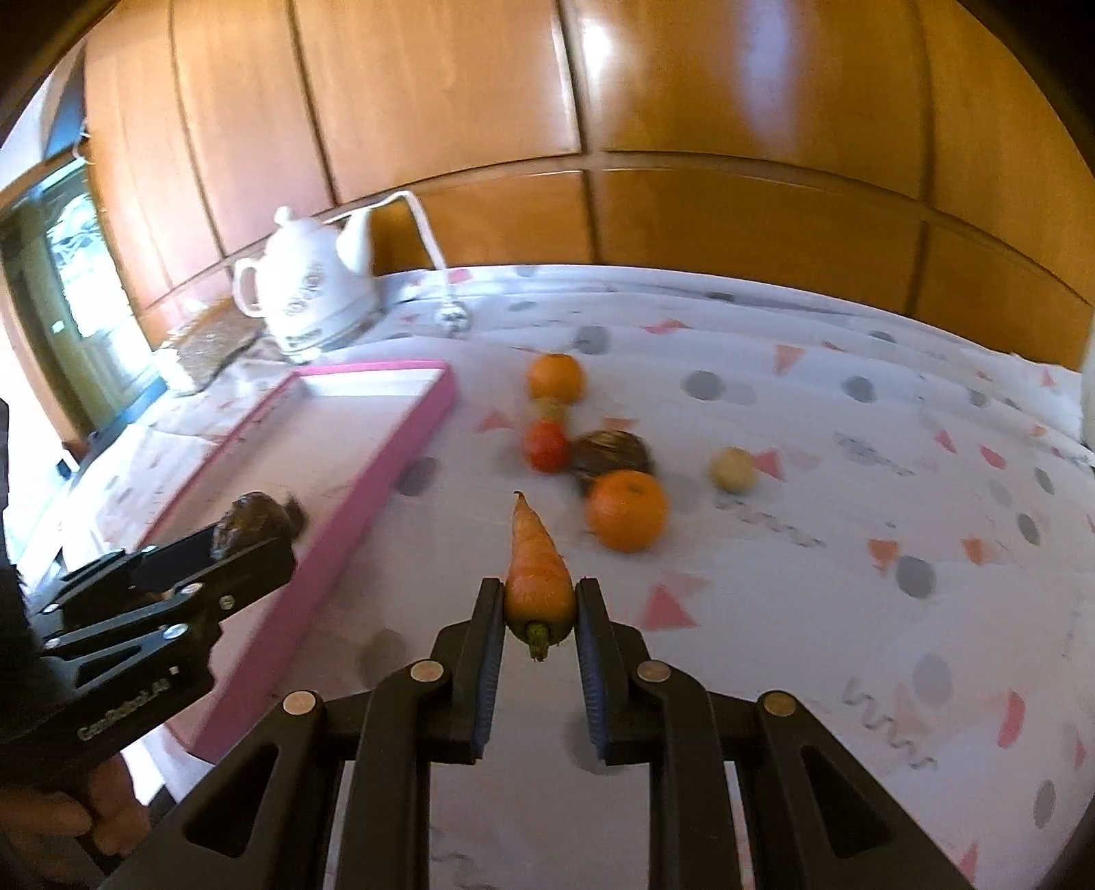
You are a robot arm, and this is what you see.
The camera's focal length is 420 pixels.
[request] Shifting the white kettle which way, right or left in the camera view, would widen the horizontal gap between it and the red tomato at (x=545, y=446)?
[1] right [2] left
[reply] 2
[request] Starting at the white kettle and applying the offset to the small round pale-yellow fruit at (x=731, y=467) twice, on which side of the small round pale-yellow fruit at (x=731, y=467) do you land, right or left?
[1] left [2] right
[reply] 2
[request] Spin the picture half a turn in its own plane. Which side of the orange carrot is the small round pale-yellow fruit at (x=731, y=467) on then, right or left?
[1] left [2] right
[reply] 1
